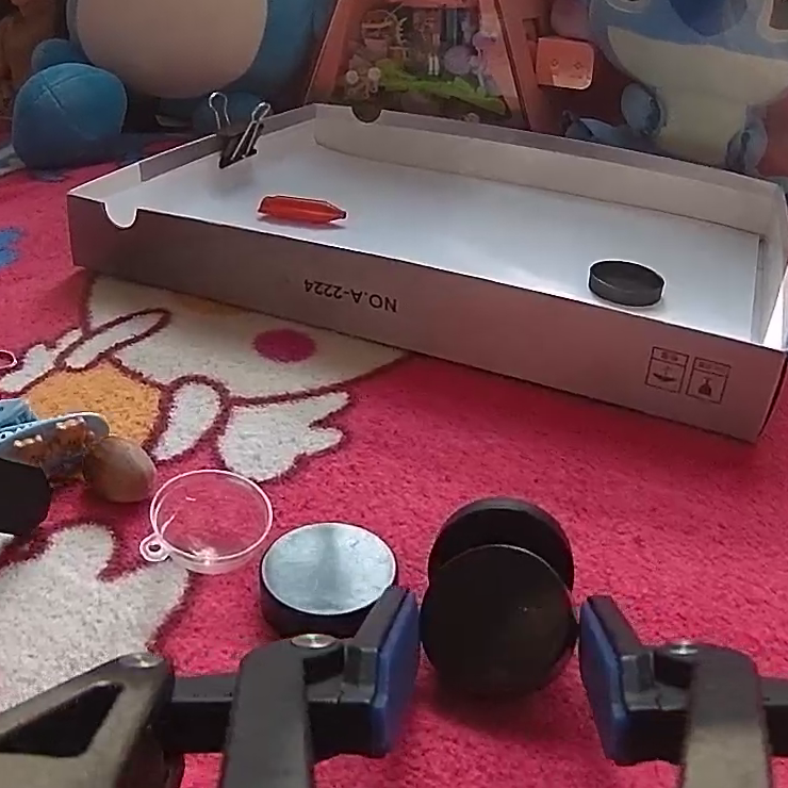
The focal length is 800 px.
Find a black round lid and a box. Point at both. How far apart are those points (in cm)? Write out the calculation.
Black round lid: at (327, 572), depth ≈ 17.9 cm
Box: at (469, 240), depth ≈ 37.5 cm
Offset across the image ≈ 12.3 cm
Depth offset = 37.5 − 17.9 = 19.6 cm
Distance = √(offset across the image² + depth offset²) = √(12.3² + 19.6²) = 23.1 cm
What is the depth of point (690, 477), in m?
0.239
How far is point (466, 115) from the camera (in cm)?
50.1
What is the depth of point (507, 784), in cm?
14.6
